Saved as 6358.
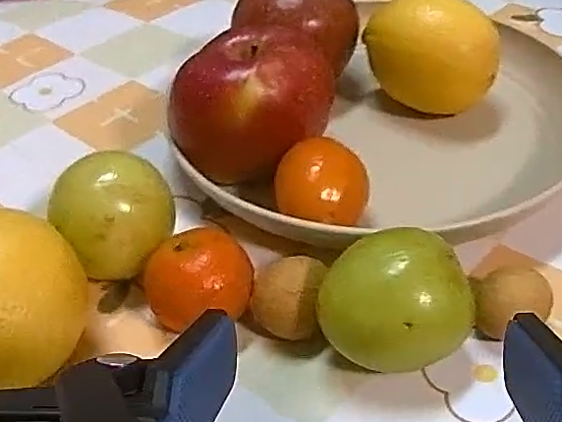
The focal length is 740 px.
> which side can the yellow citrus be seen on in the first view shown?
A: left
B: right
A
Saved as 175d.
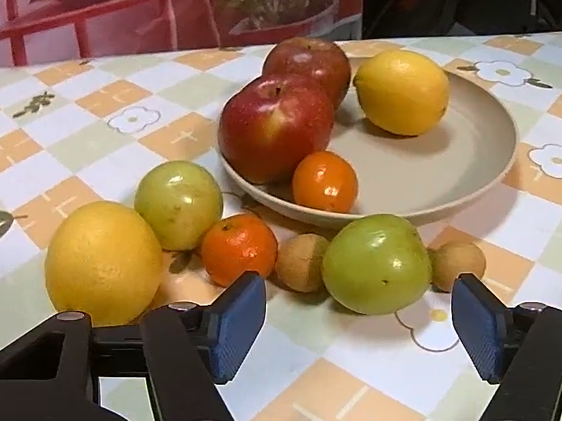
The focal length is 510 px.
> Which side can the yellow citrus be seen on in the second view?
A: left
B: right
A
